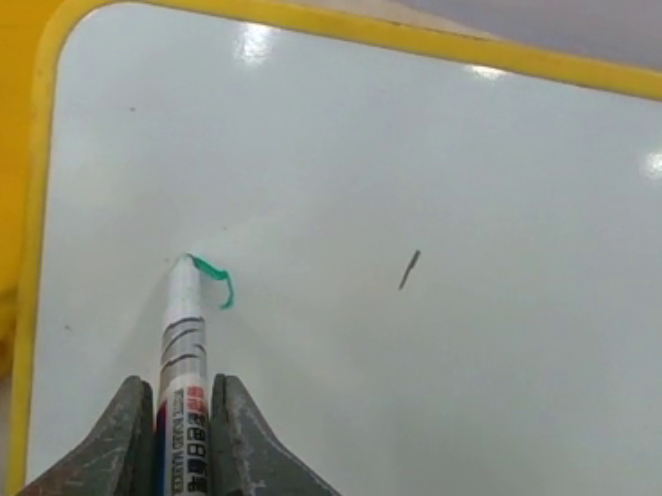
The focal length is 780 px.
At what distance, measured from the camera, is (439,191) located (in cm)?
19.5

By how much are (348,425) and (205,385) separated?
84 mm

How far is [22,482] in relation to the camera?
23.3 centimetres

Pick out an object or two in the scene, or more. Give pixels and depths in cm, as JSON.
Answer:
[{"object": "marker", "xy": [182, 369], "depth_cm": 14.5}]

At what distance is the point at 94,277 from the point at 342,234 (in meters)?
0.070

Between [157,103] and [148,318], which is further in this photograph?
[148,318]

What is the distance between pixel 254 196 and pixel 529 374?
8.4 centimetres

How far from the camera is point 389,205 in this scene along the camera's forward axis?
0.646 feet

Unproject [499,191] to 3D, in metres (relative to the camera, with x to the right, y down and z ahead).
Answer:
(0.039, -0.013, 0.194)

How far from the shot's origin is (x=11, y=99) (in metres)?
0.401

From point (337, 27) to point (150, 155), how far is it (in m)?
0.056

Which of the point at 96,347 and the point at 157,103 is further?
the point at 96,347

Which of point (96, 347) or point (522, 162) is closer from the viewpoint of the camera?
point (522, 162)

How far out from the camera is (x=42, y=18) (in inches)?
16.42

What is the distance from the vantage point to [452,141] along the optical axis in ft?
0.627

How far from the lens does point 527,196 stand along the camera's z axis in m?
0.194

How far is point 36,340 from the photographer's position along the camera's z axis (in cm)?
21.7

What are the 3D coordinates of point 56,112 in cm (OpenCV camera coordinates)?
(-7.1, -3.5, 19.5)
